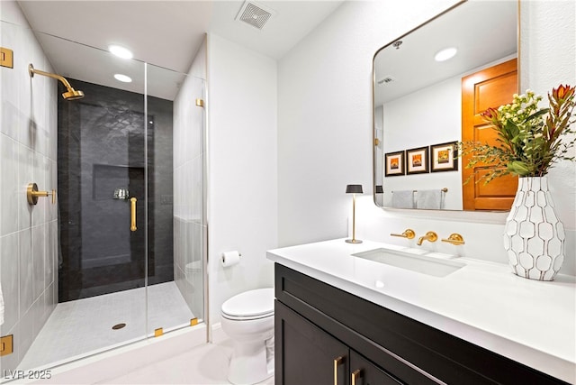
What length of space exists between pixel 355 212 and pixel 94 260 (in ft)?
7.33

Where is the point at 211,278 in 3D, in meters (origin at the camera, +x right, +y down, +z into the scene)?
(-0.64, 0.71, 1.99)

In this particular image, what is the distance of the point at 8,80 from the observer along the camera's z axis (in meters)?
1.47

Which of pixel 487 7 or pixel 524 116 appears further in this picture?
pixel 487 7

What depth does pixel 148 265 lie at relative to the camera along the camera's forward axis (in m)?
2.20

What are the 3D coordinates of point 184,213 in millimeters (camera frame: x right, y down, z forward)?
(-981, 195, 2271)

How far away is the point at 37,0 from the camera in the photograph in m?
1.60

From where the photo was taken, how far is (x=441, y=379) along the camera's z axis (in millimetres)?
553

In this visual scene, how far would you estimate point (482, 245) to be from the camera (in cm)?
100

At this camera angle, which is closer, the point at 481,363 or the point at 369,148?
the point at 481,363

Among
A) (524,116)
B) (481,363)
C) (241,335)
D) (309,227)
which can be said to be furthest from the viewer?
(309,227)

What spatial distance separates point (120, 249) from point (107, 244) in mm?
107

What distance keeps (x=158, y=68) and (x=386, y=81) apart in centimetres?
188

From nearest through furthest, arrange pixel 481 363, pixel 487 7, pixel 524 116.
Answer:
pixel 481 363 < pixel 524 116 < pixel 487 7

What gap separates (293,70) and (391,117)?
1.16 metres

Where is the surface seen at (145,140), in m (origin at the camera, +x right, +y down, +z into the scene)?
(-1.26, -0.46, 2.13)

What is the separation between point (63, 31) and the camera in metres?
1.92

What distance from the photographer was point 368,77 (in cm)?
149

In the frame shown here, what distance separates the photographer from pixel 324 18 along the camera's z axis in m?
1.81

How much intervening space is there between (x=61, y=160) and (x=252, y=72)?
1.74 meters

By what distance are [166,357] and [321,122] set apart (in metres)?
2.11

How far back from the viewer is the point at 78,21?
1822 mm

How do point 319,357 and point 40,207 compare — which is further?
point 40,207
